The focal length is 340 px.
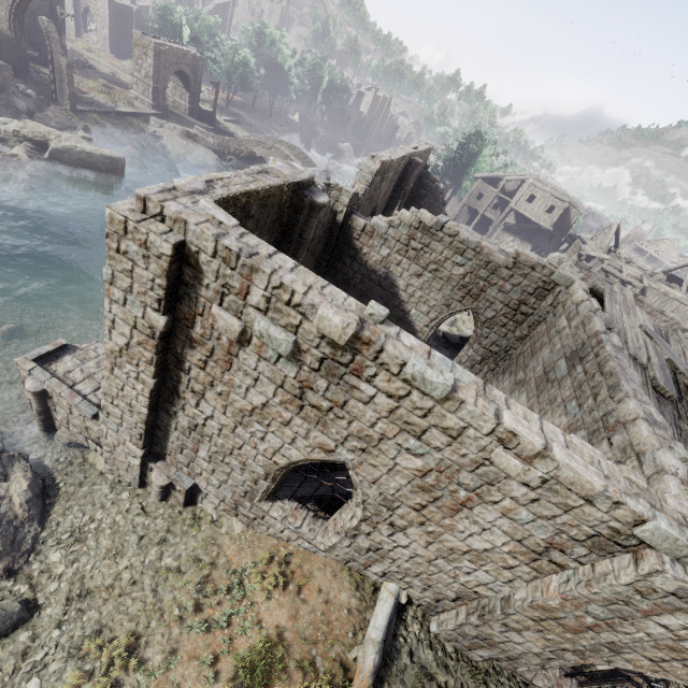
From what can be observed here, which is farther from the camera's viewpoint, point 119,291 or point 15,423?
point 15,423

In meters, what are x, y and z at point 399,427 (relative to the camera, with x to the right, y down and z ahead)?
(0.91, 1.37, 5.67)

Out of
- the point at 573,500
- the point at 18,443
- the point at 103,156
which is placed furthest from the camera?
the point at 103,156

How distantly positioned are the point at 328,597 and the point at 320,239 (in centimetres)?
1155

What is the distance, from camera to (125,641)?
279 inches

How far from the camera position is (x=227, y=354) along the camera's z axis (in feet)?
21.0

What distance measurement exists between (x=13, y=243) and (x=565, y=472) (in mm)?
26684

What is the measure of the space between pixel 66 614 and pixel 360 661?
21.1ft

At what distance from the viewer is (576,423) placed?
27.2ft

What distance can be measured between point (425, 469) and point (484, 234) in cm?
4606

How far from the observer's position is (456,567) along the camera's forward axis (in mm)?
7031

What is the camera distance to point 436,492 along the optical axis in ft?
20.3

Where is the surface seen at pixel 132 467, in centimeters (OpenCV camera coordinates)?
(-588, 342, 957)

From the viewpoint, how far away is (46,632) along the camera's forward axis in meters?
7.21

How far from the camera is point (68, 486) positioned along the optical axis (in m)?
9.98

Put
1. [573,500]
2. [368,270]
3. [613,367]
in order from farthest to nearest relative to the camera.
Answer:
[368,270]
[613,367]
[573,500]

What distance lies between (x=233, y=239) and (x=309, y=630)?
8054mm

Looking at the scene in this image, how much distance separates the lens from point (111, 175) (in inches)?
1007

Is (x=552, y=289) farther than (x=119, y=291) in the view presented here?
Yes

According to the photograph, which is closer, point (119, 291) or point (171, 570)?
point (119, 291)

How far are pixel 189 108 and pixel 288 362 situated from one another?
49.8 meters

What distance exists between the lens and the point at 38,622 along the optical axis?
7.34 meters

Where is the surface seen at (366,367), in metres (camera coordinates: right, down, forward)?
(0.34, 0.36, 5.34)
